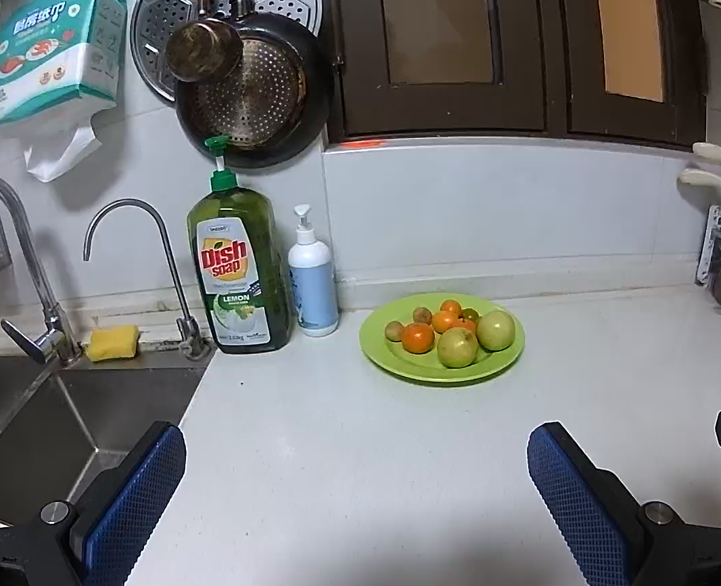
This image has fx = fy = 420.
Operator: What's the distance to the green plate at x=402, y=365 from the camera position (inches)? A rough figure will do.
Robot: Roughly 20 inches from the viewpoint.
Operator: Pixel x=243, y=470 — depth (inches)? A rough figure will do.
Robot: About 15 inches from the camera.
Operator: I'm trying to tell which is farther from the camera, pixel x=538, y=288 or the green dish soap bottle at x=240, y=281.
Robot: pixel x=538, y=288
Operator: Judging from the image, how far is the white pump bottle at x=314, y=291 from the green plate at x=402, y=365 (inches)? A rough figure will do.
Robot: It comes to 6 inches.
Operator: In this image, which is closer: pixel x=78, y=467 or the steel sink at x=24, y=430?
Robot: That's the steel sink at x=24, y=430.
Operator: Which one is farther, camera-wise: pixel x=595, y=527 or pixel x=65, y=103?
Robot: I'd go with pixel x=65, y=103.
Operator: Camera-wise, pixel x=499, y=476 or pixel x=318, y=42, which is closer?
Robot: That's pixel x=499, y=476.
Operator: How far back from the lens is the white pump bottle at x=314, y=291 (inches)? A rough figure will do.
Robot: The white pump bottle at x=314, y=291 sits about 22 inches away.
